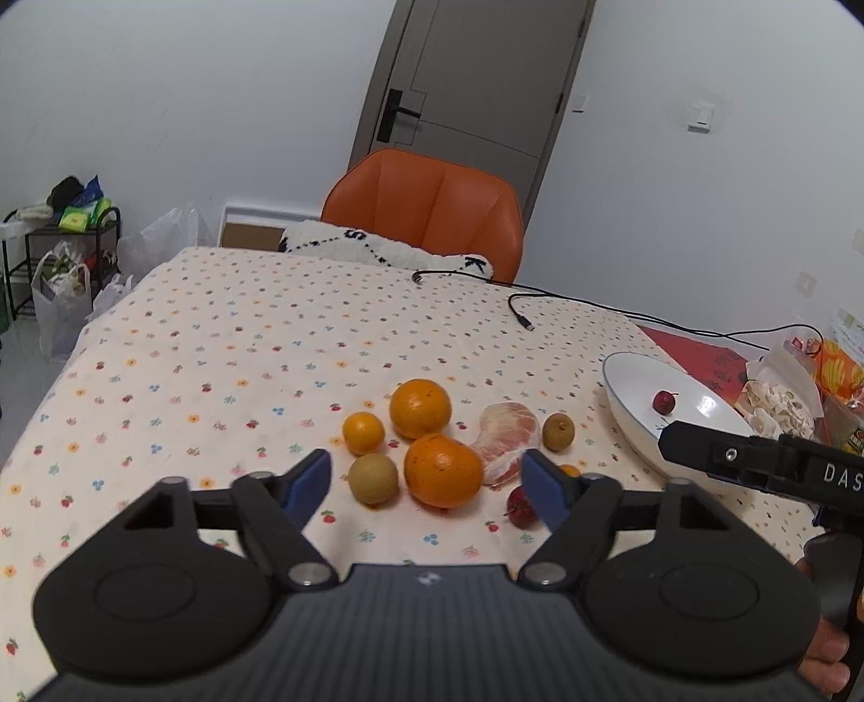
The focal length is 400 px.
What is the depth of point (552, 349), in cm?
44.1
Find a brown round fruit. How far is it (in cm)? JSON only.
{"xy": [559, 430], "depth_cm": 27.2}
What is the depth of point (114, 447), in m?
0.168
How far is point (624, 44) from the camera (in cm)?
112.4
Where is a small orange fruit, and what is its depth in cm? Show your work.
Position in the image: (442, 471)
Edge pixels: (405, 458), (480, 487)
Span in pixels = √((480 − 405)² + (487 − 458)²) = 80 px
Real span ≈ 4.2 cm
Depth = focal length × real span / span in pixels = 400 × 4.2 / 80 = 21.0 cm
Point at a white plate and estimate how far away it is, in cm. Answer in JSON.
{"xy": [634, 378], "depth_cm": 38.3}
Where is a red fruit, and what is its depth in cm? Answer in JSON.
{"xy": [520, 513], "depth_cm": 20.4}
